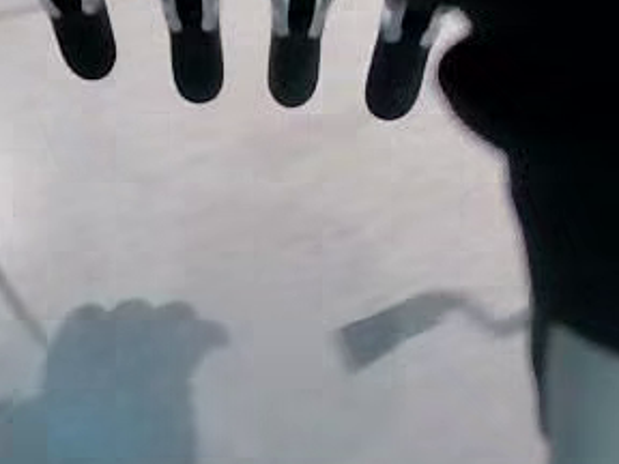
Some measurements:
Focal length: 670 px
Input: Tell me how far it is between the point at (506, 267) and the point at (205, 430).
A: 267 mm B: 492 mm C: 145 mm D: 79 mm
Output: A
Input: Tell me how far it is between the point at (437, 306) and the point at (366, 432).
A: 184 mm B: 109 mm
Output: B
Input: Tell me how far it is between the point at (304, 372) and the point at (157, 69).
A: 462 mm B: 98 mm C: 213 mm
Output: C
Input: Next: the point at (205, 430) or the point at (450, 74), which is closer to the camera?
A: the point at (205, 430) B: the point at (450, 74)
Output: B
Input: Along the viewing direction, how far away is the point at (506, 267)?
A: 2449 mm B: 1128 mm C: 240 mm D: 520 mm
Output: D
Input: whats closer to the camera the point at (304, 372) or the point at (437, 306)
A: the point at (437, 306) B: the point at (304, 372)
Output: B
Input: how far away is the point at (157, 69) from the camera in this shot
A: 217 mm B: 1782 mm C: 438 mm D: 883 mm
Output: C
